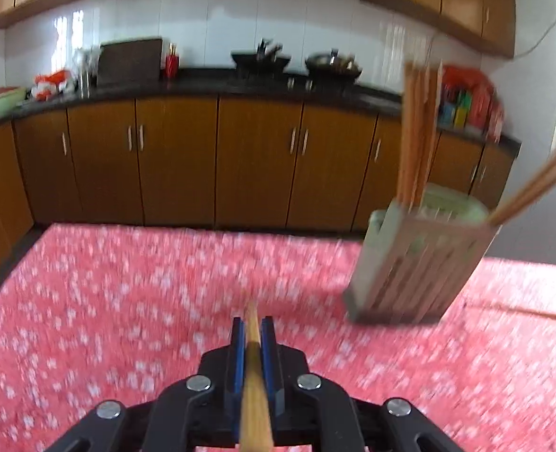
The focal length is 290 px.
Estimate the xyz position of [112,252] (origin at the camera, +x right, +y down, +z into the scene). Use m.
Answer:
(-0.213, 0.031, 0.331)

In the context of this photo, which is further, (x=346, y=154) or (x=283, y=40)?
(x=283, y=40)

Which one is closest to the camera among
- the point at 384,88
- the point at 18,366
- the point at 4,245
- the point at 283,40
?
the point at 18,366

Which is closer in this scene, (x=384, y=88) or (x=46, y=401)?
(x=46, y=401)

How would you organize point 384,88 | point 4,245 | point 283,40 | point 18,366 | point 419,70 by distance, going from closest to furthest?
point 419,70 < point 18,366 < point 4,245 < point 283,40 < point 384,88

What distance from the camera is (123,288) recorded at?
0.28m

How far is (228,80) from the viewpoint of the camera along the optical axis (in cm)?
139.8

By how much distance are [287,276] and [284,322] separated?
73 mm

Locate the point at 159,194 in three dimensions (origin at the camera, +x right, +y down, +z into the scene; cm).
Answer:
(-57.9, -16.5, 134.6)

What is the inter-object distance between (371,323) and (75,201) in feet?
5.11

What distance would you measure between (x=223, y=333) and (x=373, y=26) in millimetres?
2011

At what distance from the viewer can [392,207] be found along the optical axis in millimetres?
227

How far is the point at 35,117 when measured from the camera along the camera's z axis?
1001 millimetres

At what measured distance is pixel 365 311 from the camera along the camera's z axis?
282 mm

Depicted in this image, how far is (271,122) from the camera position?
124.7 cm

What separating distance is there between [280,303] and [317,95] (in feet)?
3.78

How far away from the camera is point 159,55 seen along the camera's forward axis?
1.41 m

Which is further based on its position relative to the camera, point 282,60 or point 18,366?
point 282,60

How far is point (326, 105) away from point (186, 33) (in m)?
0.99

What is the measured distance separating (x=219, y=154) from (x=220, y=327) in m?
1.14

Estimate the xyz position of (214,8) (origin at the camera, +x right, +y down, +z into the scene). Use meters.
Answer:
(-0.339, -1.320, 1.354)

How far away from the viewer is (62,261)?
0.30 meters

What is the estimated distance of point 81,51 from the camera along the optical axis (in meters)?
1.22
